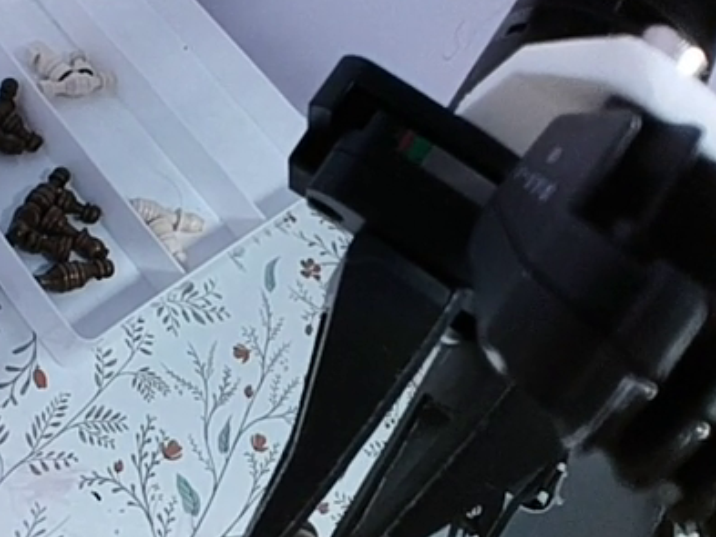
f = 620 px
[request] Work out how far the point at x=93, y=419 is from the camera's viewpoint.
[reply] 11.4 in
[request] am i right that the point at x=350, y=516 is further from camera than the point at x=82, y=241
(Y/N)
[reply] N
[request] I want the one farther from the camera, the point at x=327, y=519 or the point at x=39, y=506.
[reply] the point at x=327, y=519
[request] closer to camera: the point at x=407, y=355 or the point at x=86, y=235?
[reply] the point at x=407, y=355
